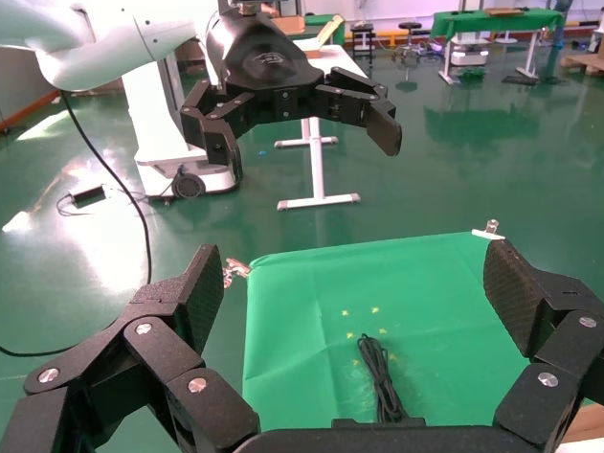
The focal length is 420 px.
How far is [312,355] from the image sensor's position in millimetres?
731

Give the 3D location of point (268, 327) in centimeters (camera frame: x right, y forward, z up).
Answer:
(-6.2, 79.6, -19.1)

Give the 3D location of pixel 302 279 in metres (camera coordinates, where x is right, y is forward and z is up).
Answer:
(0.003, 0.905, -0.114)

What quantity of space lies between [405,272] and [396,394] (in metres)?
0.306

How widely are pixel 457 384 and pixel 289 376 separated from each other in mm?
273

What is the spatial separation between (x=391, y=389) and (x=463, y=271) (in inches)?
13.88

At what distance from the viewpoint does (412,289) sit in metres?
0.848

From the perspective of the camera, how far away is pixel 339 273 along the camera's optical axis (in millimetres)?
911

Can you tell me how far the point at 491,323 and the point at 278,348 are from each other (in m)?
0.397

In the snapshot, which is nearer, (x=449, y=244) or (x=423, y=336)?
(x=423, y=336)

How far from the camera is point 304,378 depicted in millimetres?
690

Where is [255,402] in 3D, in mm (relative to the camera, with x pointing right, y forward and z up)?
(-73, 659, -278)

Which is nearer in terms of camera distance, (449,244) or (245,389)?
(245,389)

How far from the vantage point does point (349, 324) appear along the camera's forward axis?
783mm

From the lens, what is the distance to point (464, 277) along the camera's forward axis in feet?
2.830

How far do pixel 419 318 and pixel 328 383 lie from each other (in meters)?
0.222

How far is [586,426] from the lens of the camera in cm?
55.9

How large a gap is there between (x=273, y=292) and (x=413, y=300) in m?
0.289

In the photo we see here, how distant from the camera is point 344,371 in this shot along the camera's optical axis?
0.695m

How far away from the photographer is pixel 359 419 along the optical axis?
0.620 m
